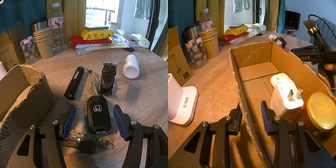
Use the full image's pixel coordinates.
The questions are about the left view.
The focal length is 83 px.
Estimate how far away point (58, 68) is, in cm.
23.1
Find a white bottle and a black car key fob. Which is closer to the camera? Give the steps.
White bottle: at (131, 68), depth ≈ 18.2 cm
Black car key fob: at (98, 114), depth ≈ 12.3 cm
Compare the depths: 12.3 < 18.2
Closer to the camera: black car key fob
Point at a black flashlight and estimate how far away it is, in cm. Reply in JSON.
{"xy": [75, 82], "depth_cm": 16.8}
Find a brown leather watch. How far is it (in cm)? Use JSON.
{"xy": [107, 78], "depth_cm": 12.1}
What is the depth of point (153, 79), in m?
0.206
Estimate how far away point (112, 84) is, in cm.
12.0
